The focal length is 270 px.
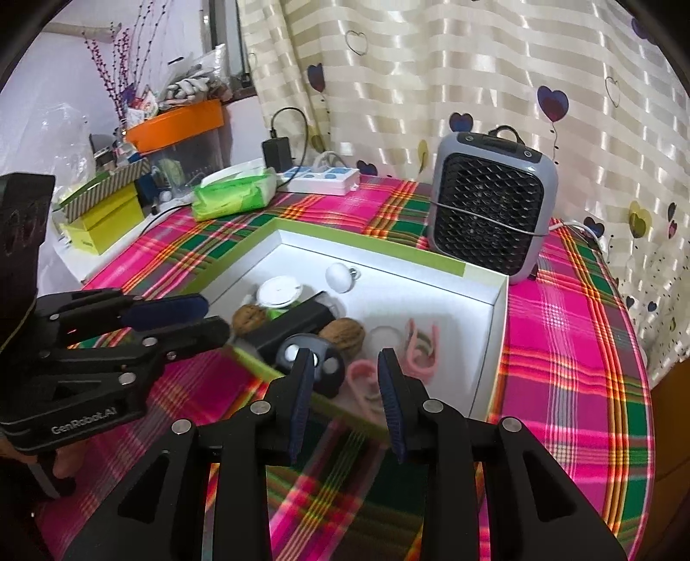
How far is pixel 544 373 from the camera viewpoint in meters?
0.154

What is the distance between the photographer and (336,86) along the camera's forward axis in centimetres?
37.5

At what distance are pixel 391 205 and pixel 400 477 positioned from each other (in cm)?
34.5

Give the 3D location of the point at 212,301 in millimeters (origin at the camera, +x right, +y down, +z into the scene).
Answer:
(-125, 12, 233)

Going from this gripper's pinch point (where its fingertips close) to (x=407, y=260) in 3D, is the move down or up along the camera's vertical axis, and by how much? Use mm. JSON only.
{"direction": "up", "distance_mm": 62}

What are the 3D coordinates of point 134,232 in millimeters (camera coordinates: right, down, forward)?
(-430, -117, 412)

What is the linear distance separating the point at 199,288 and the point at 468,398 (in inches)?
9.21

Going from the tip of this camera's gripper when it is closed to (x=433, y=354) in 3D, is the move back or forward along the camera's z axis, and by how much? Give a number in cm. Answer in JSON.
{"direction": "forward", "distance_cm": 3.4}

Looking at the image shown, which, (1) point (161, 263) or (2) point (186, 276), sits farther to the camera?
(1) point (161, 263)

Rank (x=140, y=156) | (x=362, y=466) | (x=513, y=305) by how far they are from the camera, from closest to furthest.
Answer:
(x=362, y=466)
(x=513, y=305)
(x=140, y=156)

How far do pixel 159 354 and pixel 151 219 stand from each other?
51.4 cm

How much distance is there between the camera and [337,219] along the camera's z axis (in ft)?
1.111

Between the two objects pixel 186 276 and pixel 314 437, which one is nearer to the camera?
pixel 314 437

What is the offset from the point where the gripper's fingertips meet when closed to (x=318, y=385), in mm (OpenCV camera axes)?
(-16, 21, 23)

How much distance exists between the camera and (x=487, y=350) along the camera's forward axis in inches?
6.86

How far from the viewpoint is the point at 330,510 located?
108 mm

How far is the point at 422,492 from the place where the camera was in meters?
0.111

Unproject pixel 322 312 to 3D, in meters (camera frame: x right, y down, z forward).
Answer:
(-0.015, 0.016, 0.186)

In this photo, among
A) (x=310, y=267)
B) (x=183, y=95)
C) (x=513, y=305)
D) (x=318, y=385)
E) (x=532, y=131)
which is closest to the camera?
(x=318, y=385)

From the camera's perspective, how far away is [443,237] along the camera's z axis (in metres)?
0.239

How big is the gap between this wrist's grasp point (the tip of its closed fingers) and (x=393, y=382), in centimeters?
4.0

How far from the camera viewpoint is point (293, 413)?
77 millimetres

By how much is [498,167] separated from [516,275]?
98mm

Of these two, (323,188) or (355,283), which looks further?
(323,188)

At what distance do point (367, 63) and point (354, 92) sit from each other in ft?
0.204

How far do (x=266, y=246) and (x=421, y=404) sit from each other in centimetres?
24.3

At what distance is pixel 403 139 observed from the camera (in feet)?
1.375
